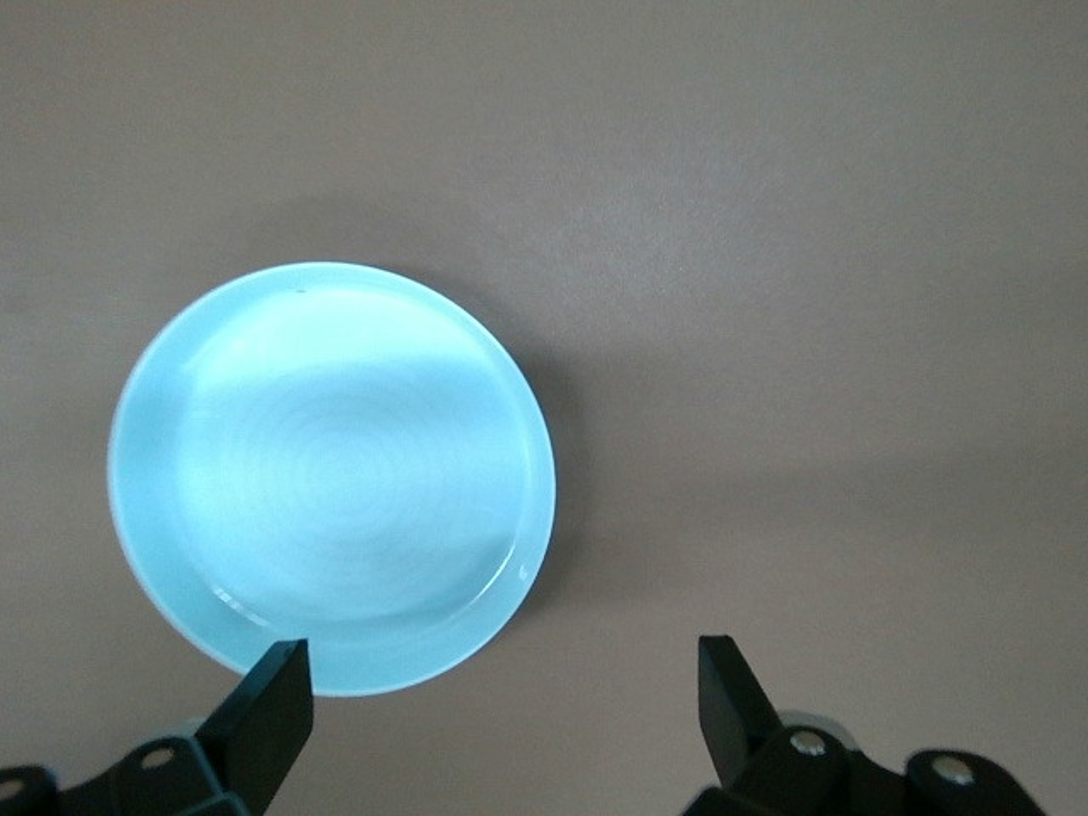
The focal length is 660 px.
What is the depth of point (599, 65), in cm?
26.5
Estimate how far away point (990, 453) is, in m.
0.29
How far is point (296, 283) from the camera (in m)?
0.27
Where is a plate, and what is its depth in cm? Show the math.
Position in the image: (330, 468)
Edge pixels: (116, 415), (548, 538)
Span in the image = √((548 - 116)² + (538 - 415)²) = 449 px
Real span ≈ 18.8 cm
Distance from the camera = focal length × real span / span in the image = 660 × 18.8 / 449 = 27.6 cm
